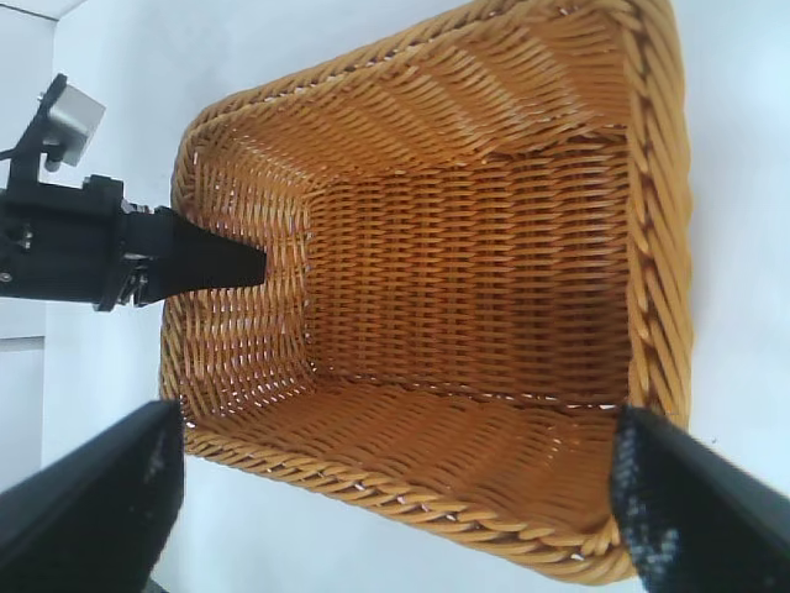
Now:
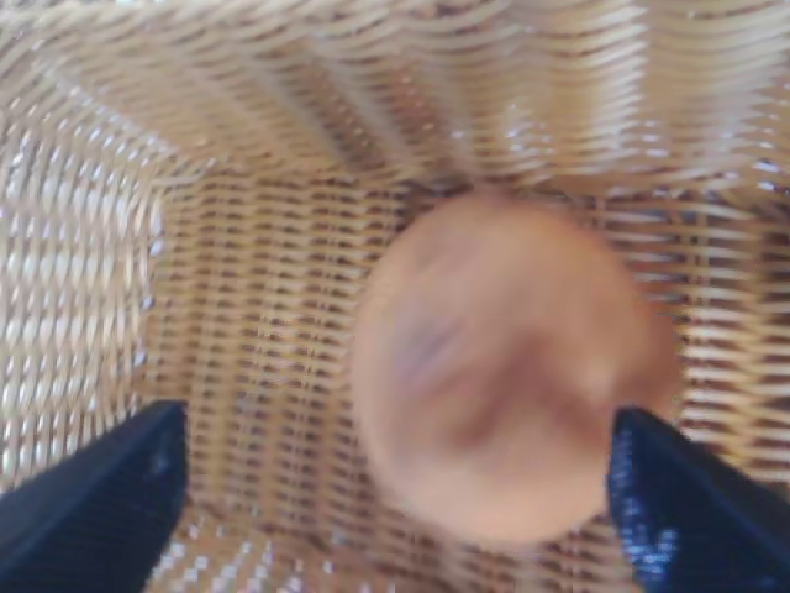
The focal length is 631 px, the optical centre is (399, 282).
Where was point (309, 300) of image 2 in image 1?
[387, 248]
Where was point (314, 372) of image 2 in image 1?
[394, 288]
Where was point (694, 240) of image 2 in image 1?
[574, 165]
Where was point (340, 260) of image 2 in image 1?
[402, 221]
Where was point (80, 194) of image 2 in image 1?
[265, 209]
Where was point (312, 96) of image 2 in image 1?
[361, 129]
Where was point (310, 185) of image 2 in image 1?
[383, 181]
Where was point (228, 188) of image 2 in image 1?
[341, 192]
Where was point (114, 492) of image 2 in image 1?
on the gripper
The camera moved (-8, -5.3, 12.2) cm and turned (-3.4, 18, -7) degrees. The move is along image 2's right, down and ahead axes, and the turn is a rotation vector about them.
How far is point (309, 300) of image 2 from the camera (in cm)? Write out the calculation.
Match in image 1: (387, 248)
Lens distortion: small
Corrected for the turn = (387, 248) rotated by (3.4, -18, 7) degrees = (188, 193)
Parallax in x = 188 - 309 = -121 px
Pixels from centre = 188 - 399 = -211 px
Depth = (focal length * move right - pixels from centre * move ahead) / parallax = (631 * (-8) - (-211) * 12.2) / (-121) = (-5048 - (-2574.2)) / (-121) = -2473.8 / (-121) = 20.4 cm
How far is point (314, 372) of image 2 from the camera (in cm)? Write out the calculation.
Match in image 1: (394, 288)
Lens distortion: small
Corrected for the turn = (394, 288) rotated by (3.4, -18, 7) degrees = (190, 236)
Parallax in y = 236 - 372 = -136 px
Pixels from centre = 236 - 282 = -46 px
Depth = (focal length * move down - pixels from centre * move ahead) / parallax = (631 * (-5.3) - (-46) * 12.2) / (-136) = (-3344.3 - (-561.2)) / (-136) = -2783.1 / (-136) = 20.5 cm
